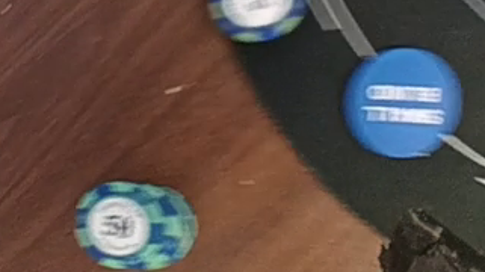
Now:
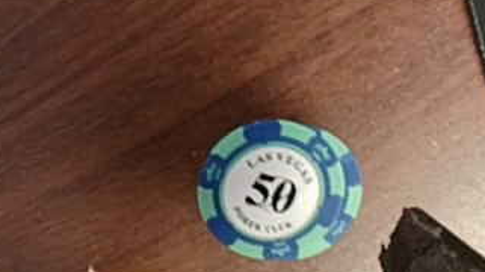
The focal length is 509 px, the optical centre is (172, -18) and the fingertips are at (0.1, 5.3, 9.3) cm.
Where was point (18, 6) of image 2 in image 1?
out of view
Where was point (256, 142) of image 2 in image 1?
[102, 197]
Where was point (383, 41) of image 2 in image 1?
[192, 121]
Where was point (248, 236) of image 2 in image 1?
[111, 255]
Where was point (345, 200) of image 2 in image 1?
[164, 225]
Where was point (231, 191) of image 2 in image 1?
[96, 228]
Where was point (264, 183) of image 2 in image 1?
[114, 220]
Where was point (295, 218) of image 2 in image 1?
[137, 240]
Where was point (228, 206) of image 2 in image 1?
[94, 238]
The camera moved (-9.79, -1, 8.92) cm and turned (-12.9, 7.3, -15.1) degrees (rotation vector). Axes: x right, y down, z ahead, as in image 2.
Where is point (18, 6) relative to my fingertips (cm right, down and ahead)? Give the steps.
In image 1: out of view, so can't triangulate
Depth by eye ~ 16.4 cm
Right of the camera = (x - centre x) * depth / focal length = (18 - 172) * 16.4 / 509 = -5.0 cm
Down from the camera = (y - centre y) * depth / focal length = (6 - (-18)) * 16.4 / 509 = 0.8 cm
From the fingertips = (right, down, depth) - fingertips = (-5.0, 0.8, 16.4) - (0.1, 5.3, 9.3) = (-5.1, -4.5, 7.1) cm
Would closing now pinch that exact spot? no
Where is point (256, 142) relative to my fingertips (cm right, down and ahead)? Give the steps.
In image 1: (102, 197)
Lens distortion: large, but it has little effect on this depth
Without the rotation = (102, 197) rotated by (12.9, -7.3, 15.1) degrees = (3, 45)
Disparity in x = 3 - 256 = -253 px
Pixels from centre = 3 - 172 = -169 px
Depth = (focal length * move right - pixels from centre * move ahead) / disparity = (509 * (-9.79) - (-169) * 8.92) / (-253) = (-4983.11 - (-1507.48)) / (-253) = -3475.63 / (-253) = 13.7 cm
Right of the camera ~ 2.4 cm
Down from the camera ~ 4.5 cm
From the fingertips = (right, down, depth) - fingertips = (2.4, 4.5, 13.7) - (0.1, 5.3, 9.3) = (2.3, -0.8, 4.4) cm
Would closing now pinch that exact spot? no
